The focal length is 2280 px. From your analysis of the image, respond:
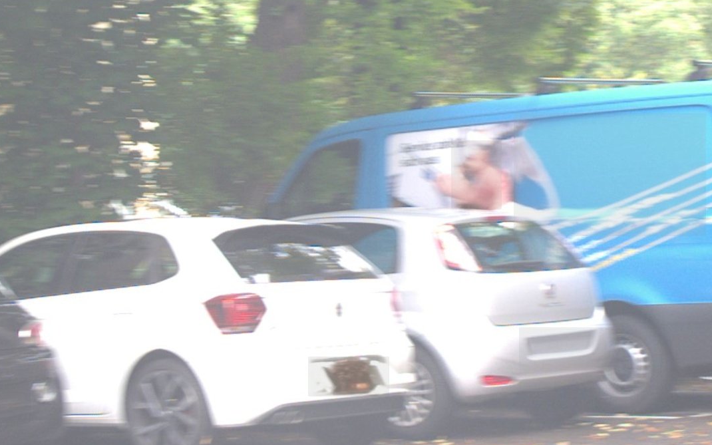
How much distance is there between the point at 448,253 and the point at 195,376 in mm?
2424

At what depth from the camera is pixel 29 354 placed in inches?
465

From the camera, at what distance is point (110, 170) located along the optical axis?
58.2ft

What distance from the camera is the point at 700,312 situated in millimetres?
15558

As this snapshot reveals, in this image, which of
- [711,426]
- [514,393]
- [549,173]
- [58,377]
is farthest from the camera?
[549,173]

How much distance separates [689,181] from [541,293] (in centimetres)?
175

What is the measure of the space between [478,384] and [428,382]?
578 millimetres

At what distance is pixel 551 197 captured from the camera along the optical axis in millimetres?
16413

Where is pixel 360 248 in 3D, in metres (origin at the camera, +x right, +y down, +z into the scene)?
(0.03, 0.15, 13.74)

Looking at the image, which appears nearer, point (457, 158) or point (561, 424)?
point (561, 424)

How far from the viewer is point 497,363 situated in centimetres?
1420

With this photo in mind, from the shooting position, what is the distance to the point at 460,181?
17026 mm

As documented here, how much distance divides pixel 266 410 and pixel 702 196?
4.30 meters

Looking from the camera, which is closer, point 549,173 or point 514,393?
point 514,393

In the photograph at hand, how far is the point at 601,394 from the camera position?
15.3m

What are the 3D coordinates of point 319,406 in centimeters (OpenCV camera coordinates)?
(-20, 102, 1274)

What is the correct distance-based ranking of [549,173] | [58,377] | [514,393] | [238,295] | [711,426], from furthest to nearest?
[549,173] → [711,426] → [514,393] → [238,295] → [58,377]

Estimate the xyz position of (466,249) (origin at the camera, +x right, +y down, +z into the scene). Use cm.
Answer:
(70, 17, 1450)

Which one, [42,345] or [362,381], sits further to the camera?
[362,381]

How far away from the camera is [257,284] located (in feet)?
41.7

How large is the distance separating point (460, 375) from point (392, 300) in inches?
41.5

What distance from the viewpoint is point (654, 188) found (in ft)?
52.1

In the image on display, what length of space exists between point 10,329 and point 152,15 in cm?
865
